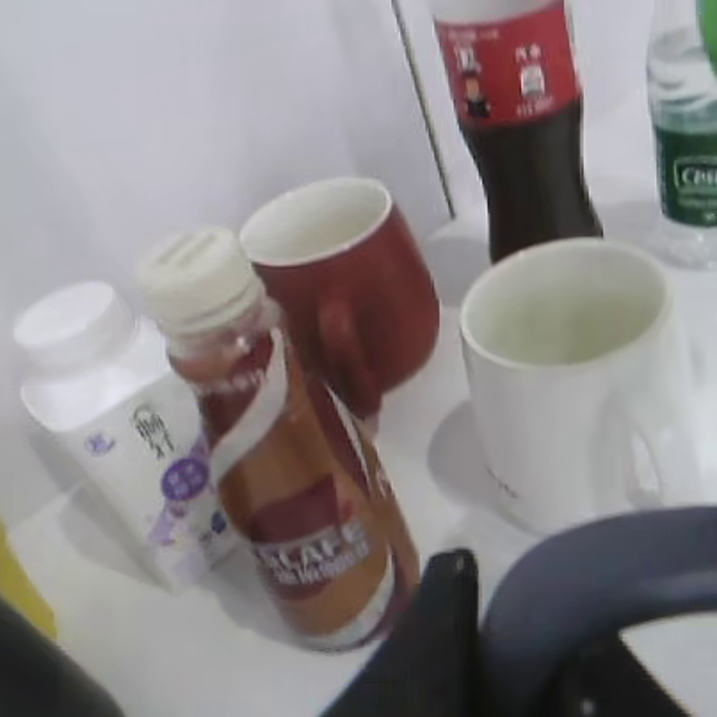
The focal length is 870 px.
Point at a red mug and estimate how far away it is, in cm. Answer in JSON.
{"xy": [333, 253], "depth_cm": 40.0}
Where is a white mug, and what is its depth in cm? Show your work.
Pixel: (563, 417)
Opposite edges: (474, 404), (688, 358)
Apparent size = √((688 - 474)² + (404 - 358)²) = 219 px
Physical size ≈ 8.1 cm
Distance from the camera = focal length · physical size / apparent size = 870 · 8.1 / 219 = 32.2 cm
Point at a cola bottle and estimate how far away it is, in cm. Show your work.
Pixel: (504, 34)
Opposite edges: (459, 124), (582, 105)
Apparent size = √((582 - 459)² + (124 - 105)²) = 124 px
Physical size ≈ 5.8 cm
Distance from the camera = focal length · physical size / apparent size = 870 · 5.8 / 124 = 40.7 cm
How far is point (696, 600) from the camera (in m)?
0.078
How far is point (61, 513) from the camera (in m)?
0.431
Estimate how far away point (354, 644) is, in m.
0.328
